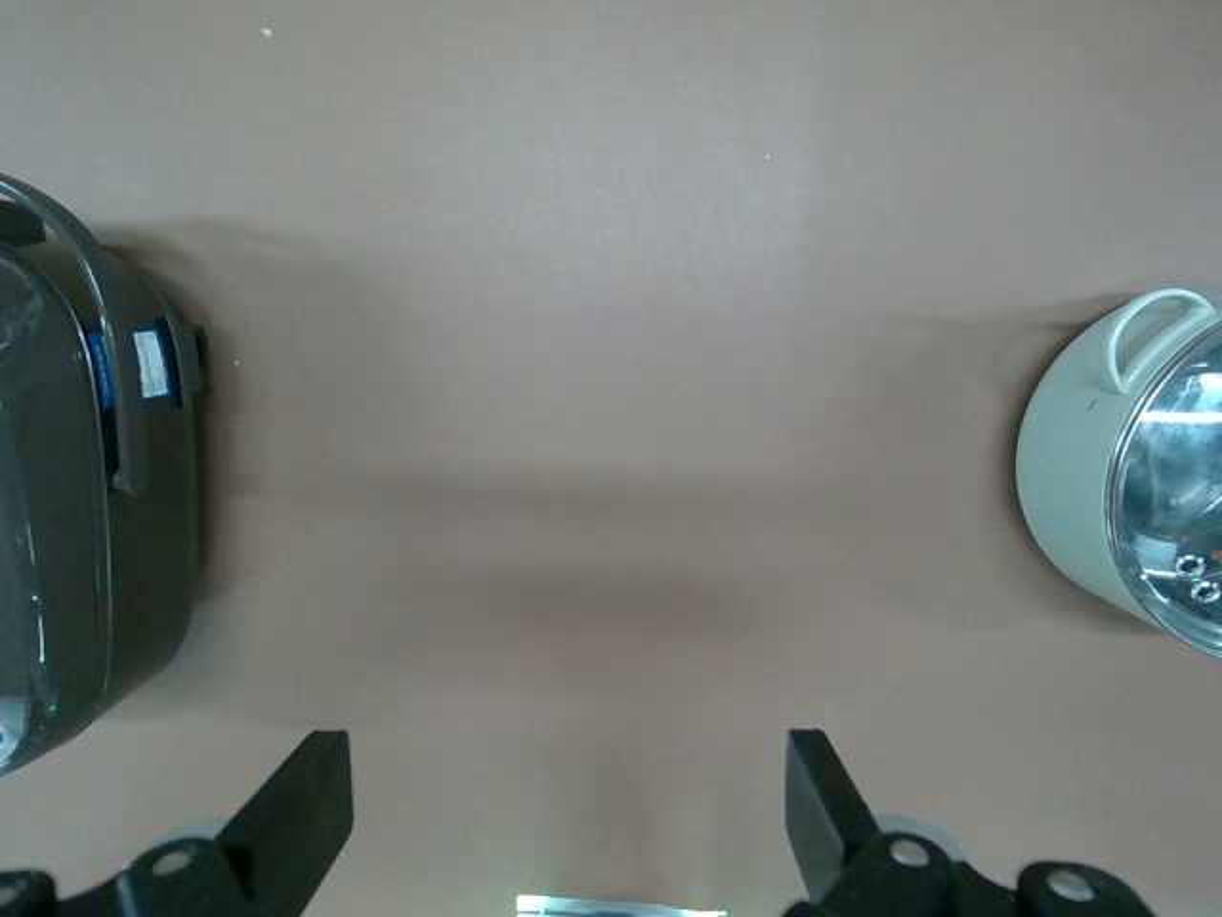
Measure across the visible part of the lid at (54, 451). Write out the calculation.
Actual size: about 27.7 cm
Edge pixels: (54, 289), (54, 742)
Size in the image = 742 - 289 = 453 px
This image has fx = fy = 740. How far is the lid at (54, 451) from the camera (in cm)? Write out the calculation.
Depth = focal length * actual size / size in the image = 740 * 27.7 / 453 = 45.2 cm
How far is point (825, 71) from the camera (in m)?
0.53
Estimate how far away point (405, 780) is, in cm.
64.1
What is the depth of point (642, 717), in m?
0.63
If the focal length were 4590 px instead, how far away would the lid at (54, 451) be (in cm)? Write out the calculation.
Depth = focal length * actual size / size in the image = 4590 * 27.7 / 453 = 280.7 cm
